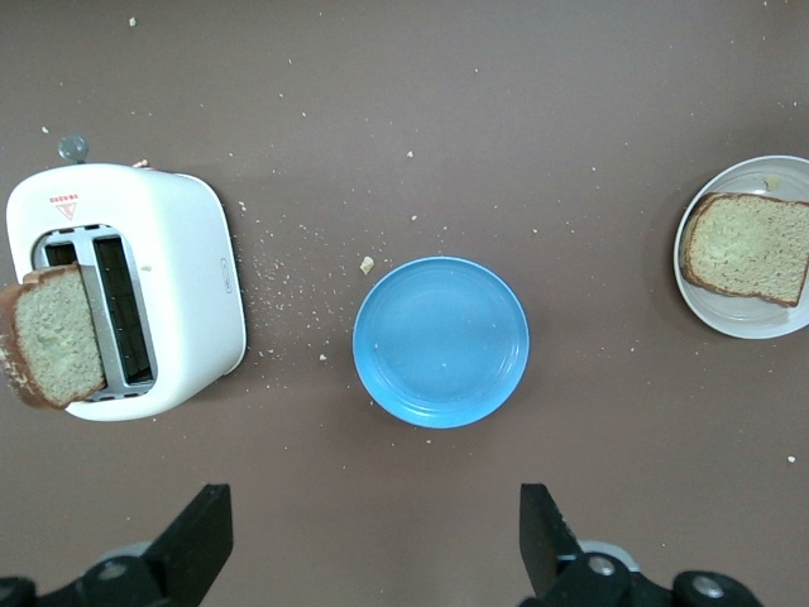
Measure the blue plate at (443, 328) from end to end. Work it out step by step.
Physical size ≈ 19.7 cm
Edges: (379, 403), (501, 281)
Size in pixels = √((501 − 379)² + (403 − 281)²) = 173 px
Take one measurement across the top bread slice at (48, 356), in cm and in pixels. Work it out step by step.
Physical size ≈ 10.5 cm
Edges: (31, 273), (60, 408)
Size in pixels = √((60 − 31)² + (408 − 273)²) = 138 px
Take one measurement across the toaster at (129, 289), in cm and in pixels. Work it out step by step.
Physical size ≈ 21.4 cm
Edges: (104, 165), (154, 414)
Size in pixels = √((154 − 104)² + (414 − 165)²) = 254 px
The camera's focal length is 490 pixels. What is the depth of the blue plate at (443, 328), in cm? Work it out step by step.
Depth = focal length × physical size ÷ size in pixels = 490 × 19.7 ÷ 173 = 55.8 cm
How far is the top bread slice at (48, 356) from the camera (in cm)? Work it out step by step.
Depth = focal length × physical size ÷ size in pixels = 490 × 10.5 ÷ 138 = 37.3 cm
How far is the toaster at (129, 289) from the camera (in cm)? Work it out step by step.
Depth = focal length × physical size ÷ size in pixels = 490 × 21.4 ÷ 254 = 41.3 cm
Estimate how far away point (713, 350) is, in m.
0.569
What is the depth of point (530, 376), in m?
0.578
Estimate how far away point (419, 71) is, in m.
0.526
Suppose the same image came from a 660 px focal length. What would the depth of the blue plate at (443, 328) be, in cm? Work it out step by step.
Depth = focal length × physical size ÷ size in pixels = 660 × 19.7 ÷ 173 = 75.2 cm
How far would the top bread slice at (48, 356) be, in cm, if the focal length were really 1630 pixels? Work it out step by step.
Depth = focal length × physical size ÷ size in pixels = 1630 × 10.5 ÷ 138 = 124.0 cm
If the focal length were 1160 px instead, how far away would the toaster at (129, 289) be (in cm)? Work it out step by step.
Depth = focal length × physical size ÷ size in pixels = 1160 × 21.4 ÷ 254 = 97.7 cm
